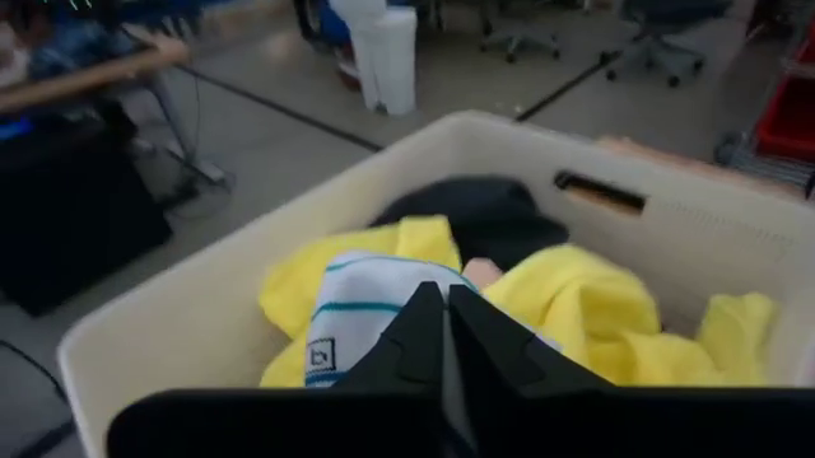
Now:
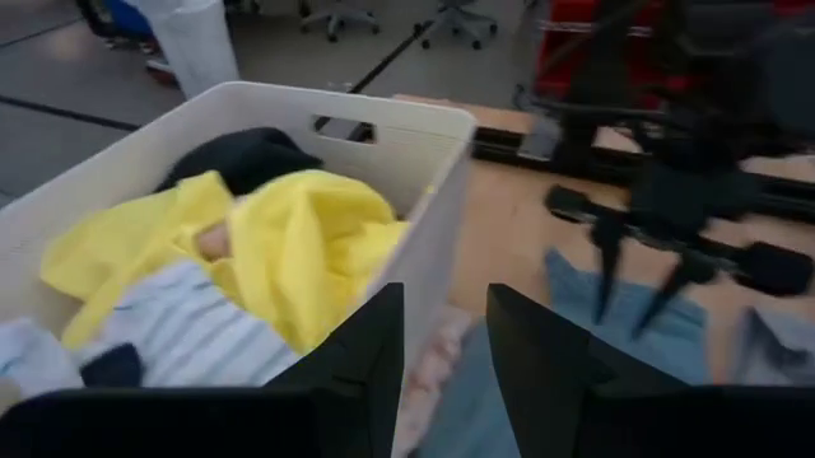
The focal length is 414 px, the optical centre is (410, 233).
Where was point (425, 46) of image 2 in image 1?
[610, 77]
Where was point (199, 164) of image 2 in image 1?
[425, 205]
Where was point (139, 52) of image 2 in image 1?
[333, 56]
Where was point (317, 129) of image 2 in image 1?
[560, 184]
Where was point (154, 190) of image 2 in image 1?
[371, 223]
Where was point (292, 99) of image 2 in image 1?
[539, 146]
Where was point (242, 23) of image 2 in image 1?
[424, 36]
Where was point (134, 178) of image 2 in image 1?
[354, 208]
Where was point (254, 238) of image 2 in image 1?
hidden
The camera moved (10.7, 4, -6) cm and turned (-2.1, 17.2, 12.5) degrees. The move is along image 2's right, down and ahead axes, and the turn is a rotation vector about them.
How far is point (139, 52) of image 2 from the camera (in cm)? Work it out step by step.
Match in image 1: (333, 56)
Lens distortion: small
With the camera's turn undone = (333, 56) rotated by (2.1, -17.2, -12.5) degrees = (144, 53)
Shift in x = 144 − 139 = 5 px, too small to triangulate
Depth ≈ 307.4 cm
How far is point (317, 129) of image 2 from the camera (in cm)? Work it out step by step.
Match in image 1: (560, 184)
Lens distortion: small
With the camera's turn undone = (560, 184) rotated by (2.1, -17.2, -12.5) degrees = (416, 155)
Shift in x = 416 − 317 = 99 px
Pixels from centre = 416 − 410 = 6 px
Depth = (focal length × move right − pixels from centre × move ahead) ÷ shift = (414 × 10.7 − 6 × (-6)) ÷ 99 = (4429.8 − (-36)) ÷ 99 = 4465.8 ÷ 99 = 45.1 cm
